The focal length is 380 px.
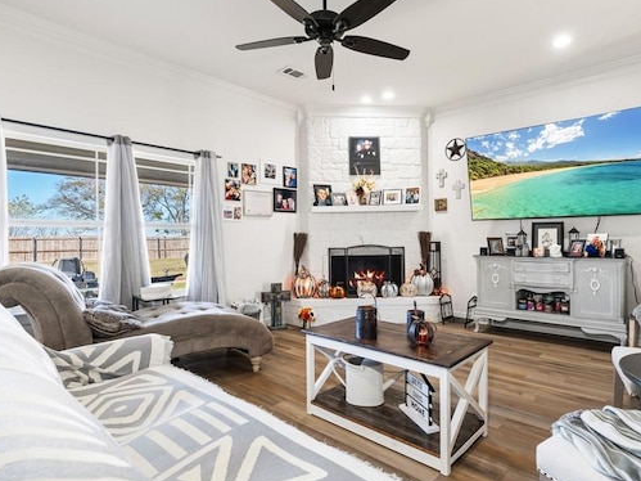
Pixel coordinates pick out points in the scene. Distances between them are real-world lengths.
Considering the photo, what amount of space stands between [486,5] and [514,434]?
2994 millimetres

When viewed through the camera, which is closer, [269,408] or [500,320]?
[269,408]

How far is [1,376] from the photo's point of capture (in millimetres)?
607

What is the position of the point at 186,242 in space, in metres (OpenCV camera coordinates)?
(-1.43, 0.02, 4.26)

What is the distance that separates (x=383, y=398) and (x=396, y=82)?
3435 millimetres

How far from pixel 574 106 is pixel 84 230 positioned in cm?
510

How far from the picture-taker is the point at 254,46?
2745mm

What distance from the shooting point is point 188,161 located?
167 inches

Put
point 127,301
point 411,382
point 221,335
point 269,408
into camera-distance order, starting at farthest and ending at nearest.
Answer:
point 127,301, point 221,335, point 269,408, point 411,382

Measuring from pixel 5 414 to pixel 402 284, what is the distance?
4.71 metres

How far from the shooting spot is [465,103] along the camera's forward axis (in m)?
4.79

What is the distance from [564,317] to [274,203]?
355 cm

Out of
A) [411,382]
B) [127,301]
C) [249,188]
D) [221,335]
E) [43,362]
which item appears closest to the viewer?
[43,362]

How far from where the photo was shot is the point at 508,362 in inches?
125

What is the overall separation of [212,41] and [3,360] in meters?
3.50

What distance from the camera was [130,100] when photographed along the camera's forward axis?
3.81 m

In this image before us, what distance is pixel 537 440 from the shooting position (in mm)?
1926

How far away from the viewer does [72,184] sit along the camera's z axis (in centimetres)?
355

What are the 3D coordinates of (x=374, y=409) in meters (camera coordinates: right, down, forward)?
(0.32, 1.00, 2.21)

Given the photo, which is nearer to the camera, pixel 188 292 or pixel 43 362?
pixel 43 362

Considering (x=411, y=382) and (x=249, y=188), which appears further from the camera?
(x=249, y=188)

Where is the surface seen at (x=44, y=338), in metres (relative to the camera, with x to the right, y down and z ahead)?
(-1.60, 0.58, 2.37)

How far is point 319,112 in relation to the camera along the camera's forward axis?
5079 millimetres
